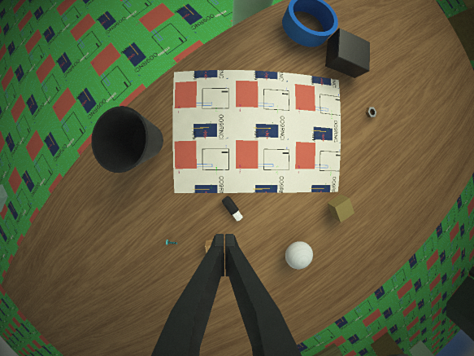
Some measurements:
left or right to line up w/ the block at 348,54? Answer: Right.
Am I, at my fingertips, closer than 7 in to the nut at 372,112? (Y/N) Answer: N.
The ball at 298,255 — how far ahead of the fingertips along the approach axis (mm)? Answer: Roughly 158 mm.
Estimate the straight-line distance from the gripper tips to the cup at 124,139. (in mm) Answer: Roughly 261 mm.
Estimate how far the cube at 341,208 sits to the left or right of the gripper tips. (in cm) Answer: Right: 20.2 cm.
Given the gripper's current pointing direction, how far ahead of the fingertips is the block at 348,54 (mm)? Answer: Roughly 159 mm.
